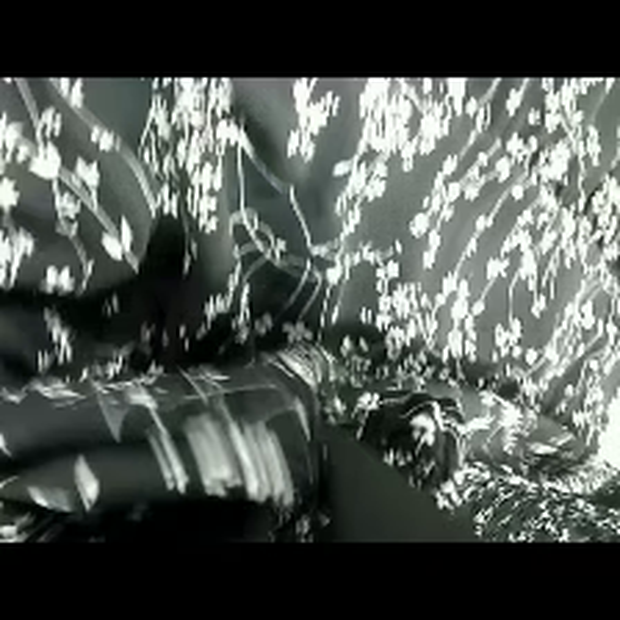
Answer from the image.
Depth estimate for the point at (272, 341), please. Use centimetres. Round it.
23

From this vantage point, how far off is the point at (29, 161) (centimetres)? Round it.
16

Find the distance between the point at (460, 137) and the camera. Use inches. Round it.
9

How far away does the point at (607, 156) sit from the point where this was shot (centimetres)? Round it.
30

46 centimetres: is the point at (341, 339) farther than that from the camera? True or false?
False.

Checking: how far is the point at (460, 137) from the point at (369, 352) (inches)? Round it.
4

